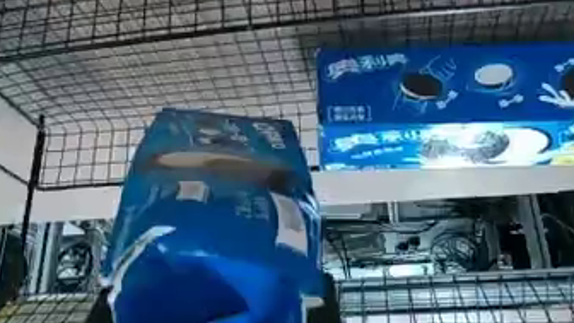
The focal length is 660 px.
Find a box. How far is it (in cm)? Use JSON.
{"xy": [537, 103], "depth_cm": 36.5}
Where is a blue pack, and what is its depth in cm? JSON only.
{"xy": [214, 240], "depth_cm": 14.1}
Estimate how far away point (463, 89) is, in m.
0.374
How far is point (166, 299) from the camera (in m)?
0.135
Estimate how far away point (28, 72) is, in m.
0.439
